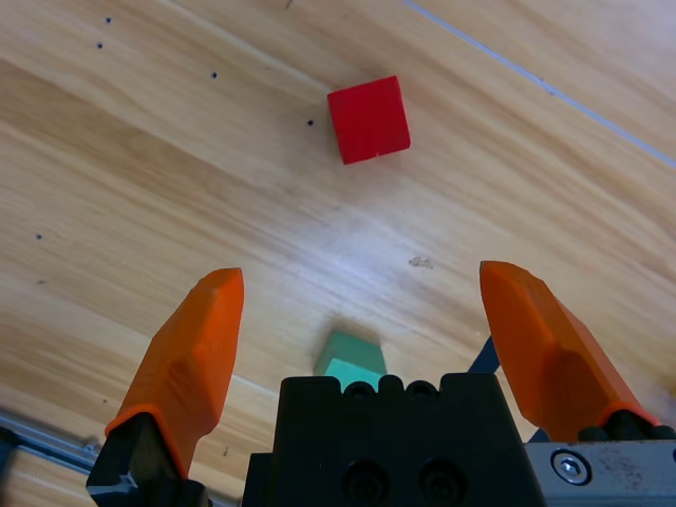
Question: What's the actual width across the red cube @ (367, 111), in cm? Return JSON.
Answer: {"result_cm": 3.9}

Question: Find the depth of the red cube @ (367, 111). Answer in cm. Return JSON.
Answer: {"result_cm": 22.9}

